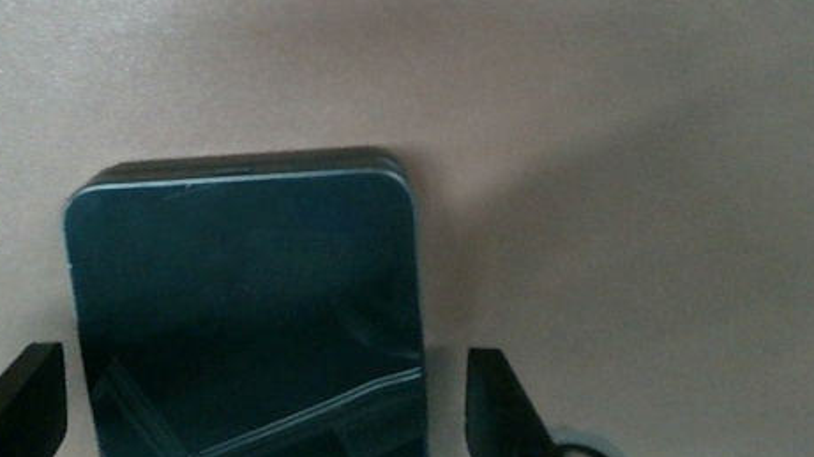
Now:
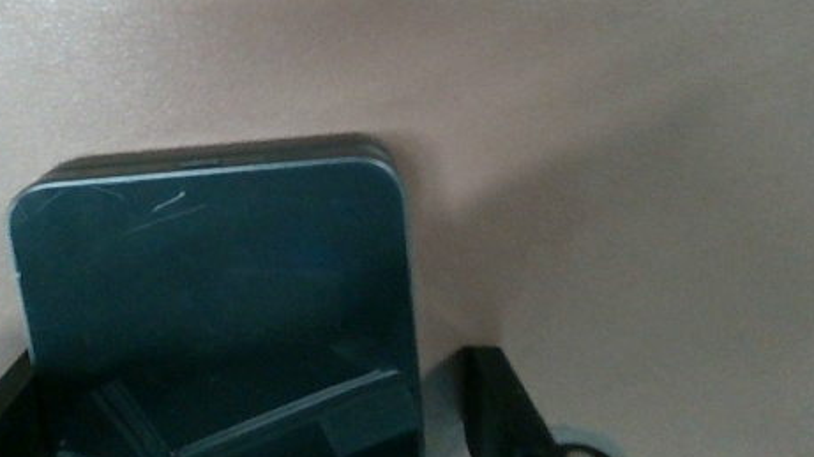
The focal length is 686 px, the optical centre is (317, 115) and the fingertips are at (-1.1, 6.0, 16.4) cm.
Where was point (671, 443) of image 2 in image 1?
[665, 432]
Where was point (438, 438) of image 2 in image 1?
[441, 425]
